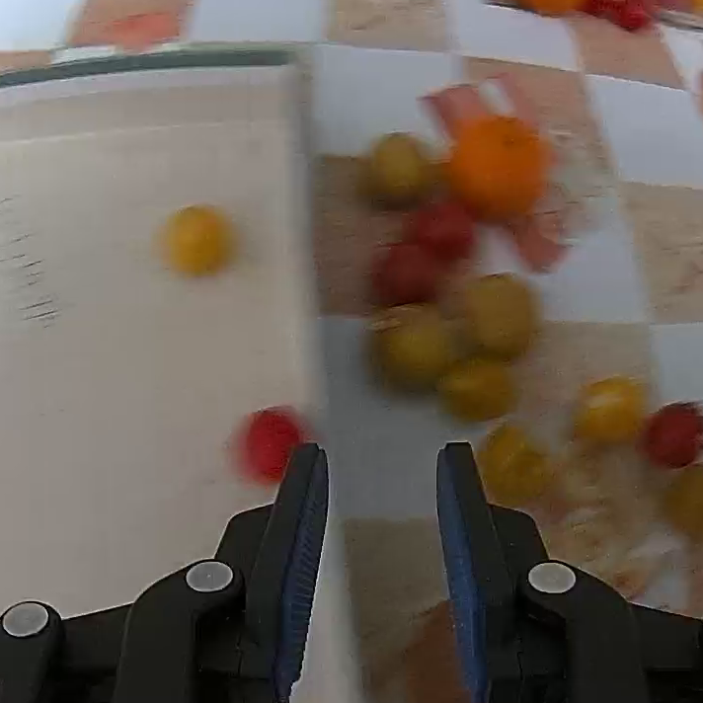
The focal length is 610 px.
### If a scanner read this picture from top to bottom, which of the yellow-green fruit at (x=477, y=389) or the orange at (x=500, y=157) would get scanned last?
the yellow-green fruit

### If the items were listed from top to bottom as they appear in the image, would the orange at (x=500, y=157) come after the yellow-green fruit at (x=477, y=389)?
no

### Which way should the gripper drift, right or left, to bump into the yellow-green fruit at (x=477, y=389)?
right

